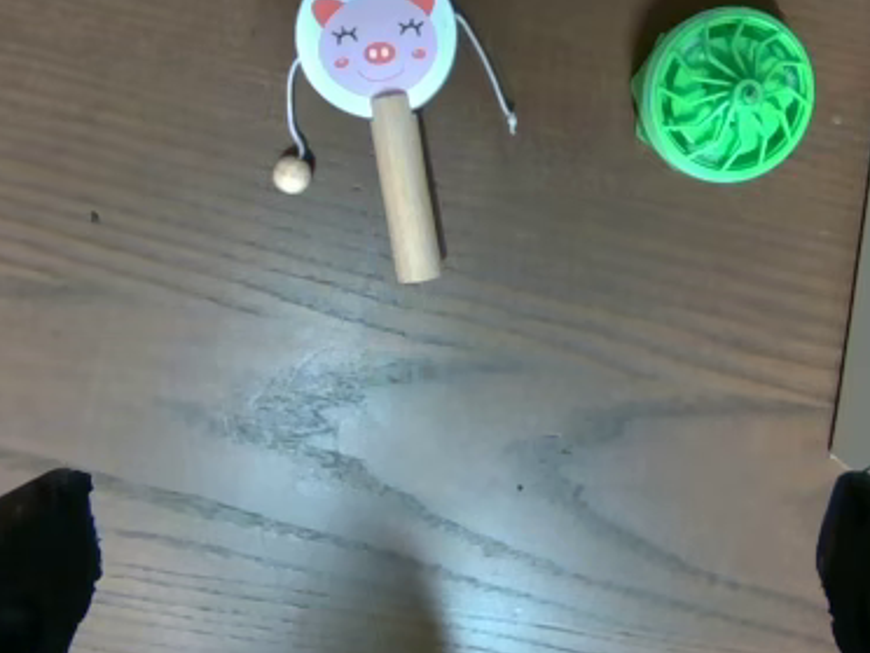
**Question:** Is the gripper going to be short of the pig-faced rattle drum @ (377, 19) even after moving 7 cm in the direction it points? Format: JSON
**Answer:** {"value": true}

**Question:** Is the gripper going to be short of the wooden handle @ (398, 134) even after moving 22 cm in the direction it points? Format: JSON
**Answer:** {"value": false}

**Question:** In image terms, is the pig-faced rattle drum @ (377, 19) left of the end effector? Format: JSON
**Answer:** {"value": true}

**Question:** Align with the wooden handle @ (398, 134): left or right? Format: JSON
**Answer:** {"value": "left"}

